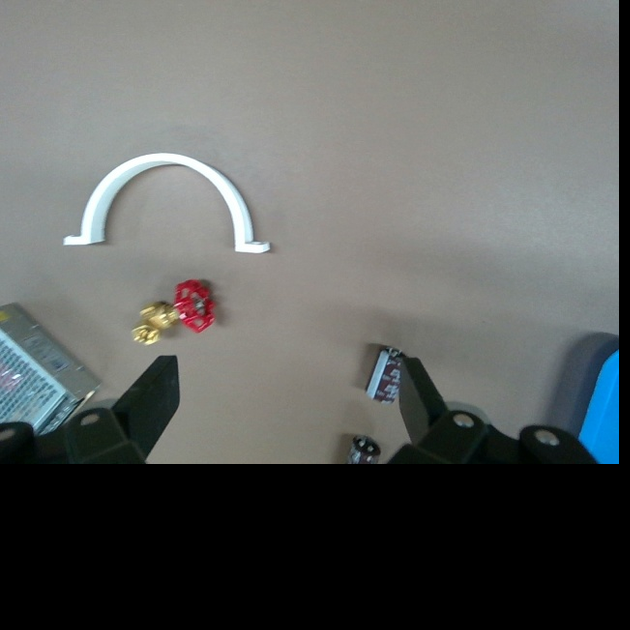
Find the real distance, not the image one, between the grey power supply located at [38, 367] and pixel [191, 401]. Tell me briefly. Pixel [191, 401] lies at a distance from the grey power supply located at [38, 367] of about 6.0in.
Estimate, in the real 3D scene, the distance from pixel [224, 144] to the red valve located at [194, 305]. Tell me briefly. Measured in 3D, the distance from pixel [224, 144] to the red valve located at [194, 305] is 6.4in.
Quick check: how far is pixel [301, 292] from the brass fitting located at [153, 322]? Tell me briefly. As the crow flies, pixel [301, 292] to the brass fitting located at [153, 322] is 5.8in.
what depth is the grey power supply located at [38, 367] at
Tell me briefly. From the viewpoint of this photo, the grey power supply located at [38, 367] is 14.4in away.
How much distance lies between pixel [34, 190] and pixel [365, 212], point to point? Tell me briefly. Between pixel [34, 190] and pixel [365, 212], the distance is 13.7in.
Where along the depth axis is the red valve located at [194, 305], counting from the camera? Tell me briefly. The red valve located at [194, 305] is at a depth of 13.9in.
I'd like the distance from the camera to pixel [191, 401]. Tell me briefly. Pixel [191, 401] sits 15.7in from the camera.
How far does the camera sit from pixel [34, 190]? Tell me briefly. Pixel [34, 190] has a depth from the camera of 15.4in.
